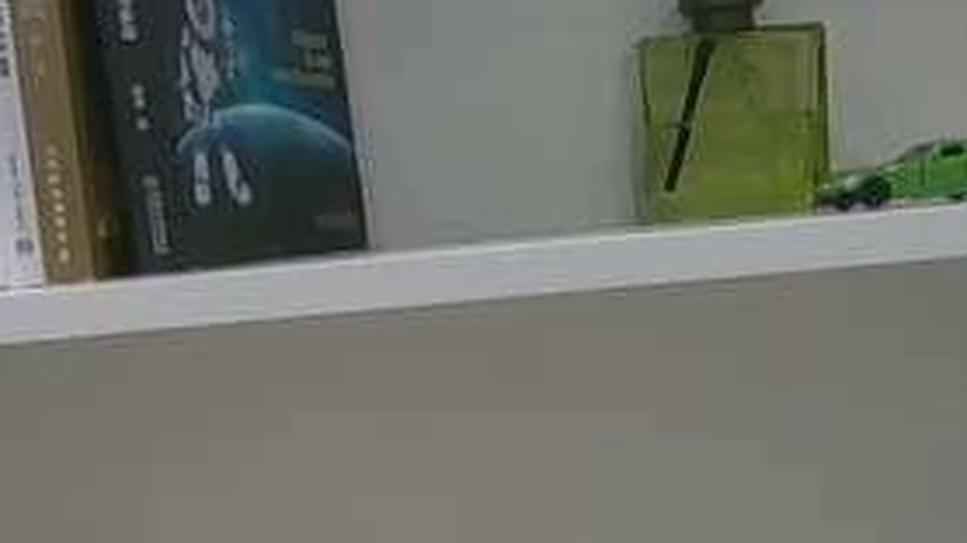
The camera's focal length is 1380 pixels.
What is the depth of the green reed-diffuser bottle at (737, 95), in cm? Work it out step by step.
True size: about 8.8 cm
Opposite edges: (641, 95), (826, 95)
Size in pixels = 826 - 641 = 185 px
Distance = focal length * true size / size in pixels = 1380 * 8.8 / 185 = 65.6 cm
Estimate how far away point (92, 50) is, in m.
0.523
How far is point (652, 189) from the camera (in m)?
0.677
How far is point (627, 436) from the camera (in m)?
0.727
